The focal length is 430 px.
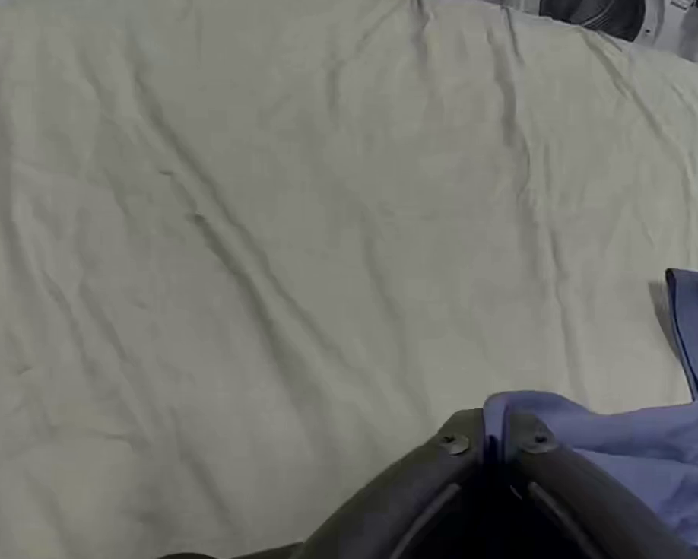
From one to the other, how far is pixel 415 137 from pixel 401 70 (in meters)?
0.123

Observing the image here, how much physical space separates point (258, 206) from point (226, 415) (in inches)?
5.74

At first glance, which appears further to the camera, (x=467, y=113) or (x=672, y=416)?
(x=467, y=113)

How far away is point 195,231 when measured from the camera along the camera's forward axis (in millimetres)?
289

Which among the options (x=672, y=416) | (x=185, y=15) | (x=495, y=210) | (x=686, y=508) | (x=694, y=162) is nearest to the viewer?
(x=686, y=508)

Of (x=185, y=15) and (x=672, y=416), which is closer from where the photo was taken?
(x=672, y=416)

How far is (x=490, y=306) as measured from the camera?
0.885 ft

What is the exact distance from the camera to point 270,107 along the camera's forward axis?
0.372 meters

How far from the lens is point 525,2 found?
1.034m

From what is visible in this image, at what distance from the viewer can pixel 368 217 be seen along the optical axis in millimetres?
307

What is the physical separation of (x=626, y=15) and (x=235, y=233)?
4.522 ft

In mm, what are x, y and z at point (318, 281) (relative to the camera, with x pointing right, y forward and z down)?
(-19, 275, 2)

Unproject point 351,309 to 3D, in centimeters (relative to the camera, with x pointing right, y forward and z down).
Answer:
(0.1, 26.6, 1.8)

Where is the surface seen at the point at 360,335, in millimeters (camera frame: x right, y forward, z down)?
(6, 256, 33)

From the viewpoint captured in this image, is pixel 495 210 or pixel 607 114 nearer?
pixel 495 210

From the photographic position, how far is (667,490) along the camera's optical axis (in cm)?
15.3

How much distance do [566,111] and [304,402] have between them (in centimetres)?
41.0

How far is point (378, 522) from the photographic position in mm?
76

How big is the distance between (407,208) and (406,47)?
0.273 meters

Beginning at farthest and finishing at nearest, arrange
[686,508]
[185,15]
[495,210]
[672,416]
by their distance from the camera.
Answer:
1. [185,15]
2. [495,210]
3. [672,416]
4. [686,508]

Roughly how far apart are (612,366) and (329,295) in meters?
0.189

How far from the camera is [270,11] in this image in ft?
1.654

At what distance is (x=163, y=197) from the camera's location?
0.996ft
